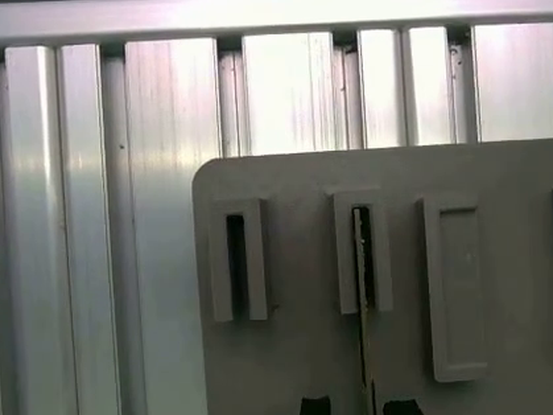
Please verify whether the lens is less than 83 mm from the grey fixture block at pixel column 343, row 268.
No
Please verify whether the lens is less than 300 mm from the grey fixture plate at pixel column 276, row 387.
Yes
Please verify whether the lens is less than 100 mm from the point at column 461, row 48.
No
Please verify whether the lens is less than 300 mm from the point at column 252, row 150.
Yes
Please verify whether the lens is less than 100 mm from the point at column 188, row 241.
No
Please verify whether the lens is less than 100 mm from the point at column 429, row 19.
No
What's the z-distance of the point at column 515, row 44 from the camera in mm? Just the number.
176
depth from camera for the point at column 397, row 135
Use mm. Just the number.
178
